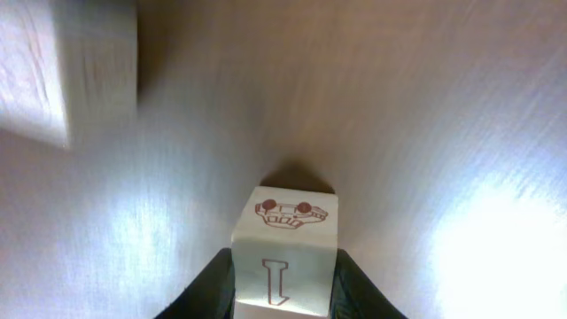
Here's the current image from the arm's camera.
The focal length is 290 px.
<question>Does the spot at column 340, row 29 or the spot at column 309, row 192 sit farther from the camera?</question>
<answer>spot at column 309, row 192</answer>
<question>What's the camera depth reading for the spot at column 431, row 175? I need it in cm.</question>
<answer>9.7</answer>
<question>If you measured from the camera, would the spot at column 552, row 91 or the spot at column 98, row 266 be closer?</question>
<answer>spot at column 552, row 91</answer>
<question>Camera-to-spot at column 317, row 74 range? I need it in cm.</question>
<answer>9.1</answer>
<question>Is the spot at column 254, row 100 less than 17cm out from the lens?</question>
<answer>yes</answer>
<question>What's the straight distance from the spot at column 309, row 192 over to the spot at column 431, row 175? I need it in cm.</question>
<answer>4.2</answer>
<question>What's the 3D distance the spot at column 340, row 29 to the spot at column 552, row 91? I need it in cm.</question>
<answer>6.3</answer>
